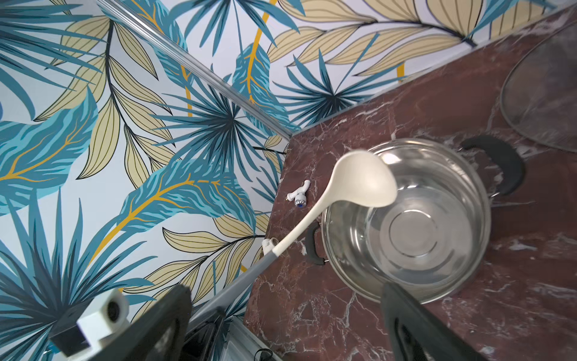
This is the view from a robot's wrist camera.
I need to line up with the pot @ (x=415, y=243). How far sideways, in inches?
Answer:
Right by 10.0 inches.
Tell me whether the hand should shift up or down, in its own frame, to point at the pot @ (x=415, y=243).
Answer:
Down.
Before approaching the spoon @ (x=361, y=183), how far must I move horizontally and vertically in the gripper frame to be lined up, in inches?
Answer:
Right by 3.6 inches; down by 1.0 inches.
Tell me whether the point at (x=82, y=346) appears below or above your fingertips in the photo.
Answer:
Below.
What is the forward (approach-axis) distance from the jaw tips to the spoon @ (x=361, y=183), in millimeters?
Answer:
About 151 millimeters.
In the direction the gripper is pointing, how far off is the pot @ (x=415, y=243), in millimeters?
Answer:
About 235 millimeters.
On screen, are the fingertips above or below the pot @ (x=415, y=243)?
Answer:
Below.
